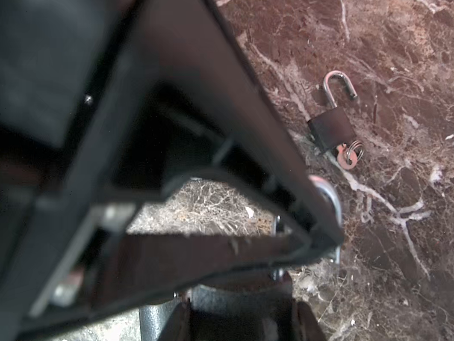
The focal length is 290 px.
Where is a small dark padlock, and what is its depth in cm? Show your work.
Pixel: (331, 127)
Endpoints: (328, 73), (338, 163)
Apparent size = √((338 − 328)² + (163 − 73)²) = 91 px
True size ≈ 7.4 cm
Distance = focal length × true size ÷ apparent size = 290 × 7.4 ÷ 91 = 23.6 cm
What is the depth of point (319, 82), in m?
0.25
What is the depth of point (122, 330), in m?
0.22
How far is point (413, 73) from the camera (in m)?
0.26
